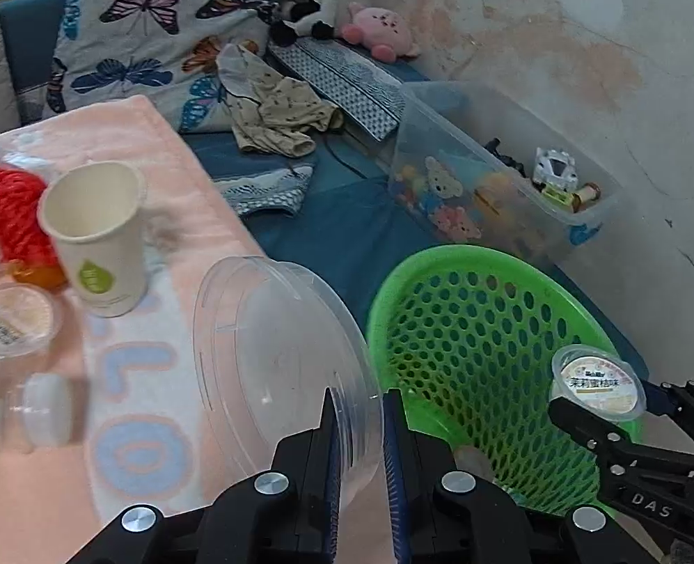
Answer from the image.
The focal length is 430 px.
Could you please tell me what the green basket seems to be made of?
Plastic
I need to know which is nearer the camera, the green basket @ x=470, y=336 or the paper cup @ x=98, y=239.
paper cup
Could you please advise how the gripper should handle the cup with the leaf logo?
Please grip it gently around the side so that its thin wall isn't crushed.
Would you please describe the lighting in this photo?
Soft and fairly dim
